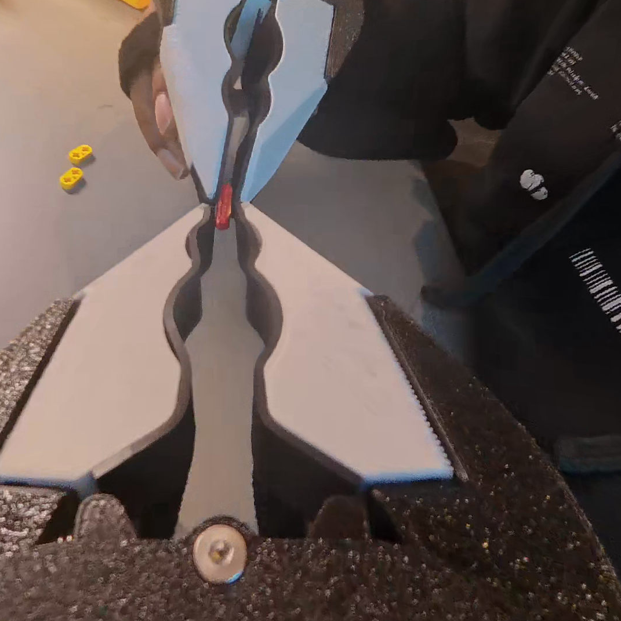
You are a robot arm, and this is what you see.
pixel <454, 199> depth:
0.391 metres.
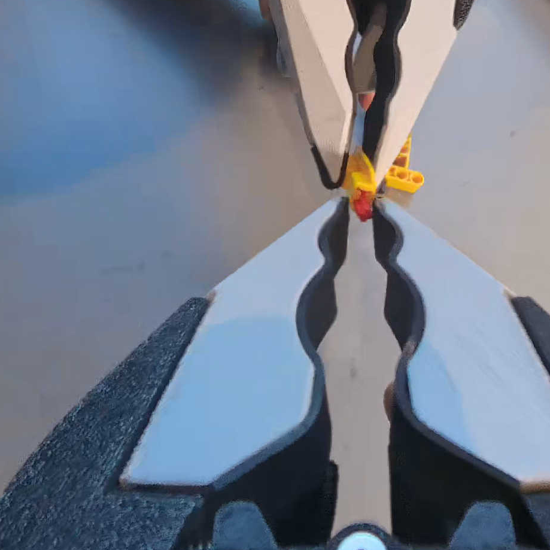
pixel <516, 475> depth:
0.060 metres.
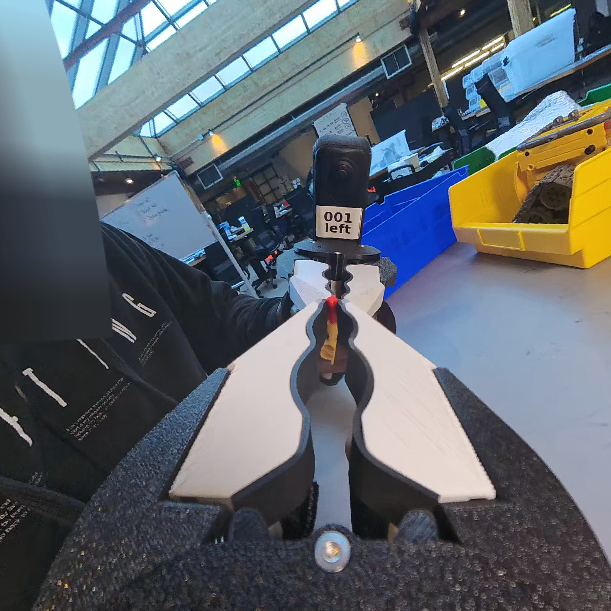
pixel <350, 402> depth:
0.318 metres.
